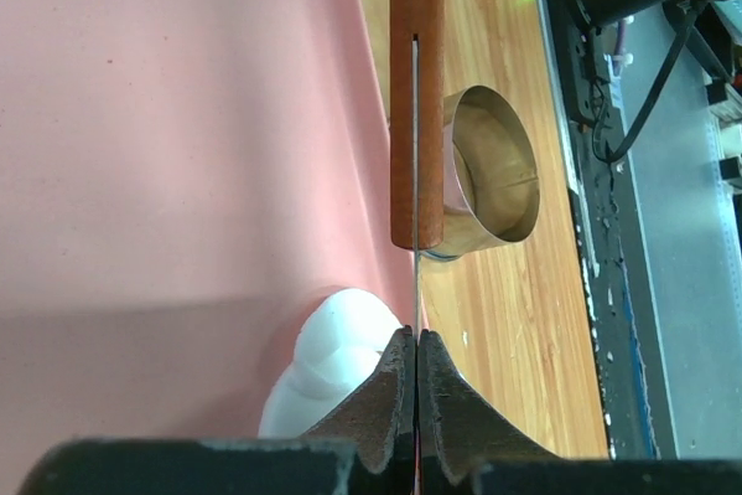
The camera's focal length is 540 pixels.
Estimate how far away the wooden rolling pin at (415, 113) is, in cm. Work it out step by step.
True size ~ 1.3 cm
Edges: (390, 113), (442, 113)
Apparent size = 442 - 390 = 52 px
Depth = focal length * true size / apparent size = 540 * 1.3 / 52 = 13.5 cm
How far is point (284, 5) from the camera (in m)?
0.19
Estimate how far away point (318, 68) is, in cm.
19.7
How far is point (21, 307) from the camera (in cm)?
11.9
